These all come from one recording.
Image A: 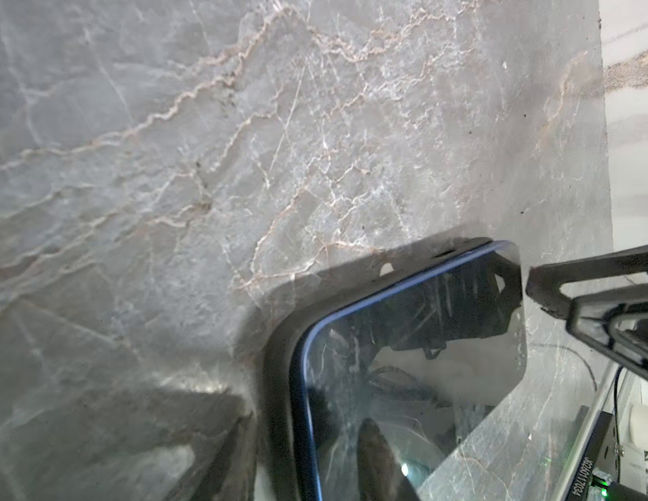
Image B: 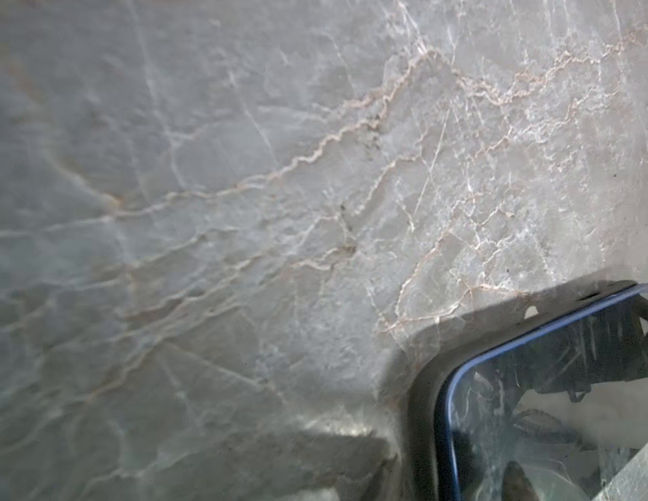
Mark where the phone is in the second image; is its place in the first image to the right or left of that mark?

left

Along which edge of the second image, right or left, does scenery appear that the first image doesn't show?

left

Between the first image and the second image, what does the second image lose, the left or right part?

right

